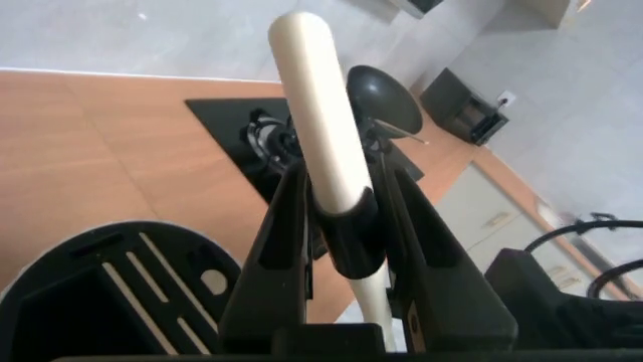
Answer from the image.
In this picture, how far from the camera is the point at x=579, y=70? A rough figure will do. around 136 centimetres
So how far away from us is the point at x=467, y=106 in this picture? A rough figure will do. around 138 centimetres
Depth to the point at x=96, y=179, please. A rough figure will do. around 44 centimetres
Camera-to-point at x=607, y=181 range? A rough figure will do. around 139 centimetres
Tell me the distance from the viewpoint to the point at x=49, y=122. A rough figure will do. around 44 centimetres
